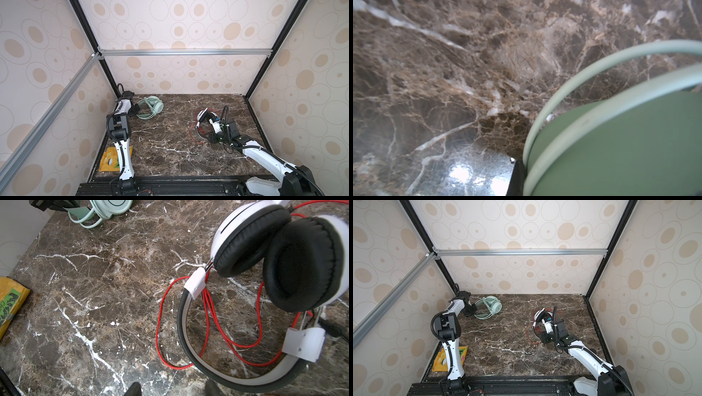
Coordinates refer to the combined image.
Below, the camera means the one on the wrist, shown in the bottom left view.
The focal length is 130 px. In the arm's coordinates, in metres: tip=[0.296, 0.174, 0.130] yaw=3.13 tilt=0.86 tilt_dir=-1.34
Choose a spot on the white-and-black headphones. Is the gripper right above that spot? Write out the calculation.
White-and-black headphones: at (300, 262)
Where the gripper would land: (192, 375)
Error right in the picture: about 0.131 m
Error up in the picture: about 0.110 m
Picture right, in the arm's axes = (cos(yaw), sin(yaw)) = (cos(3.13), sin(3.13)) = (-1.000, 0.012)
Picture up, in the arm's axes = (-sin(yaw), cos(yaw)) = (-0.012, -1.000)
Move = error right * picture right + error up * picture up = 0.131 * (-1.000, 0.012) + 0.110 * (-0.012, -1.000) = (-0.132, -0.108) m
Goal = tip + move = (0.296, 0.174) + (-0.132, -0.108) = (0.164, 0.066) m
Length of the move = sqrt((-0.132)^2 + (-0.108)^2) = 0.171 m
Lined up (within 0.02 m)? 0.171 >= 0.02, so no
